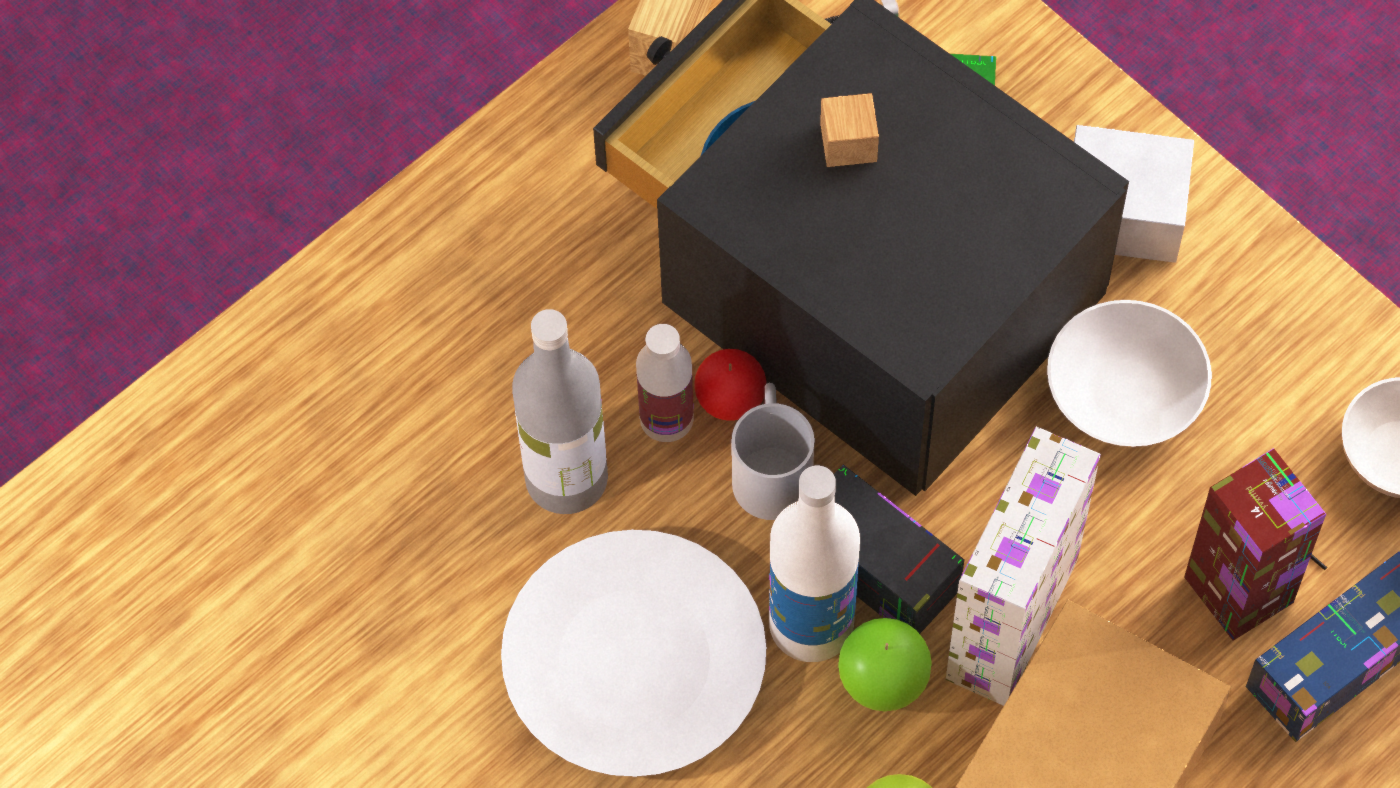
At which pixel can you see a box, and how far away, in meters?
(1021,565), 2.839 meters

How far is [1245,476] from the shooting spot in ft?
9.531

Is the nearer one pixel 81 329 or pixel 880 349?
pixel 880 349

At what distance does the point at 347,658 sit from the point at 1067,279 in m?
0.727

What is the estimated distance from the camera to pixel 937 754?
3.006 meters

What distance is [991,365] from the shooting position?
3.029 meters

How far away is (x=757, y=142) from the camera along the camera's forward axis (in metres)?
3.056

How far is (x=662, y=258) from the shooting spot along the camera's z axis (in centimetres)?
312.5

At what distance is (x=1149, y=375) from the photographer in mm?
3162

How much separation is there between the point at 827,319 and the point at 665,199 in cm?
18.6

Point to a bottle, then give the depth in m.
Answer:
[559,420], 2.942 m

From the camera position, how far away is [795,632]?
2.991 m

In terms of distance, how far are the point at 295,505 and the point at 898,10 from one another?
0.762 metres

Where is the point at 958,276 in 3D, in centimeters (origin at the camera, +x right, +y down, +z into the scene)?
(22.6, -10.3, 299.3)

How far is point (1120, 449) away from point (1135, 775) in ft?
1.191

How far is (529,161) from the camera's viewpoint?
3277 mm

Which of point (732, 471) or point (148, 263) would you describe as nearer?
point (732, 471)

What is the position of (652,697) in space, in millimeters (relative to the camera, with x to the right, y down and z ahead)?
(-42, 269, 3029)
